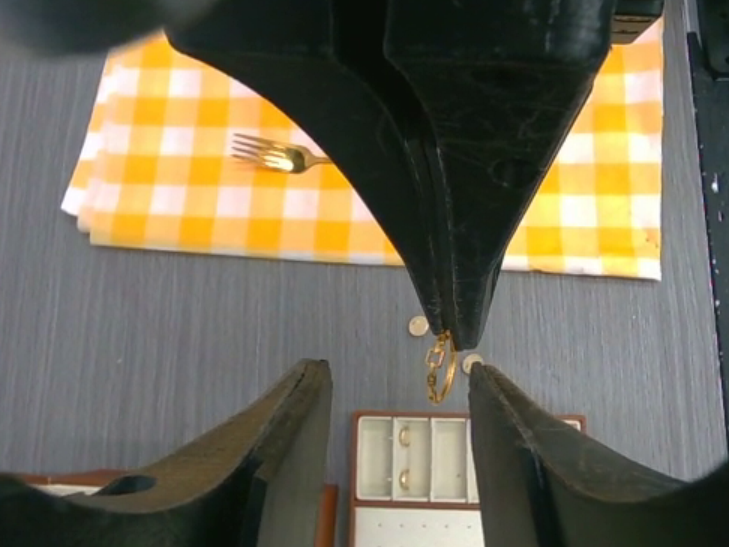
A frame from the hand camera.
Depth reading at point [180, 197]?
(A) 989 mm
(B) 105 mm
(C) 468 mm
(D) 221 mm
C
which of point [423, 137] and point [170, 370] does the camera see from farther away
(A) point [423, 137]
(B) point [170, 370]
B
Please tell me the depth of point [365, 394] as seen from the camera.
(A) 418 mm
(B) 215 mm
A
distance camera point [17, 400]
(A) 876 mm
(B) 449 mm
B
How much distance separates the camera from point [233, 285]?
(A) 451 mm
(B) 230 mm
A
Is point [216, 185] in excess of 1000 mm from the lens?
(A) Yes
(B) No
B
